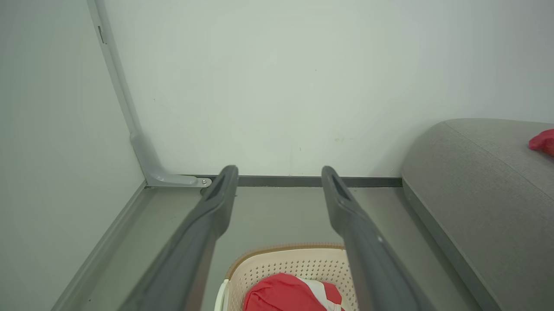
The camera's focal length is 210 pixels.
- relative depth the spot at pixel (295, 112) wrt the spot at pixel (322, 253): 16.9 cm
- the spot at pixel (419, 48) camera distance: 51.7 cm
- measured depth of the spot at pixel (59, 81): 35.6 cm
- depth reading for the spot at pixel (465, 233): 46.0 cm
